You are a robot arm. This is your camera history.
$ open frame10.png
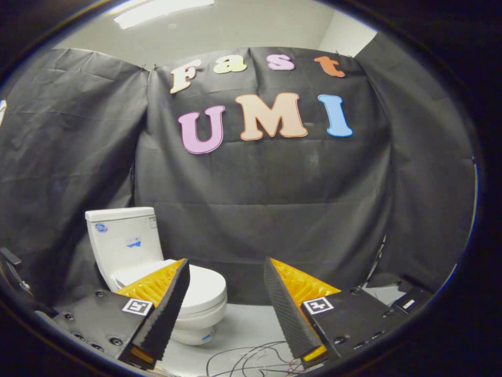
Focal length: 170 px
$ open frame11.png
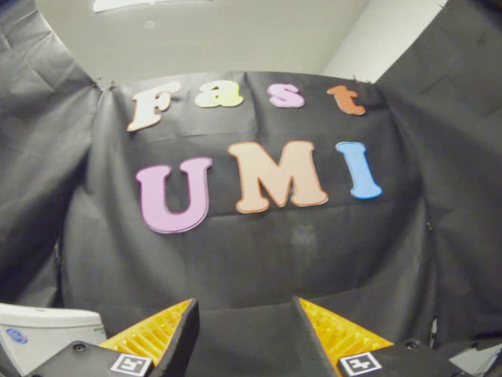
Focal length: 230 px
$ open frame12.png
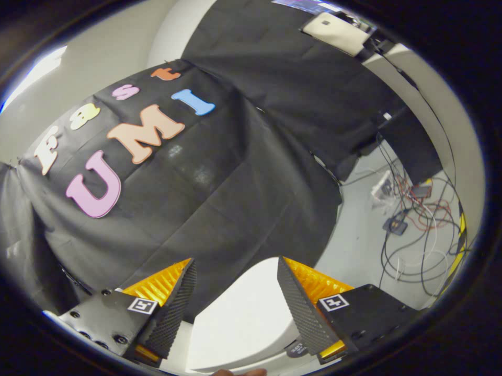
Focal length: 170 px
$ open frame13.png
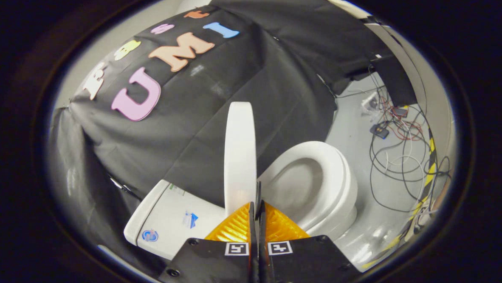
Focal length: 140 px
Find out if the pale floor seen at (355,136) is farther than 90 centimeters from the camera Nope.
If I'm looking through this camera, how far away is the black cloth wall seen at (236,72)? 71.7 centimeters.
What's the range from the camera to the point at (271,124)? 78.9 centimeters.
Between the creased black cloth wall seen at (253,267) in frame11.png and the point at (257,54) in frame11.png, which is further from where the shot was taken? The point at (257,54) in frame11.png.
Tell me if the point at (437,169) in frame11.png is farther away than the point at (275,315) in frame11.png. Yep.
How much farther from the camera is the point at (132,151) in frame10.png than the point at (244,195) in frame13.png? 79.2 centimeters.
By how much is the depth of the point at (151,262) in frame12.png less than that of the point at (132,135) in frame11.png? 40.5 centimeters.
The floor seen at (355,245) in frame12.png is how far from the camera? 62.2 centimeters.
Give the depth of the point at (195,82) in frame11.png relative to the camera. 112.2 centimeters.
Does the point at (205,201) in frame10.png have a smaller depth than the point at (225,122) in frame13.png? Nope.
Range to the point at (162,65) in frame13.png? 55.4 centimeters.
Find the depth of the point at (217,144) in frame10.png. 88.0 centimeters.
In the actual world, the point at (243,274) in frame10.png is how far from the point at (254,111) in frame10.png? 101.7 centimeters.
